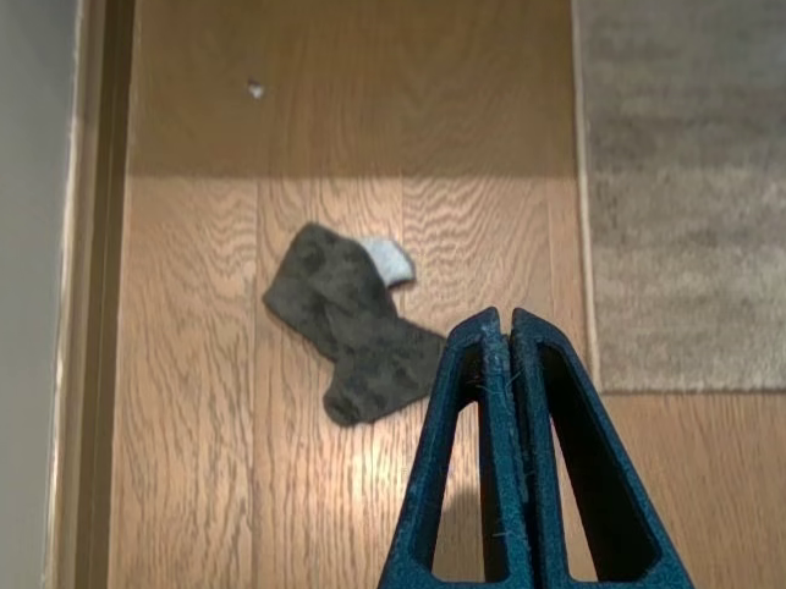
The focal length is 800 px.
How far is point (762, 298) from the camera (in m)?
0.687
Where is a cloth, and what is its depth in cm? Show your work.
Location: (364, 325)
Edge pixels: (304, 225), (408, 405)
Size in the image = sqrt((408 - 304)**2 + (405 - 225)**2) = 208 px
Actual size ~ 17.3 cm
Depth = focal length * actual size / size in the image = 800 * 17.3 / 208 = 66.5 cm
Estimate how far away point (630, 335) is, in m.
0.684
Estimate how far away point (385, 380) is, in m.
0.647
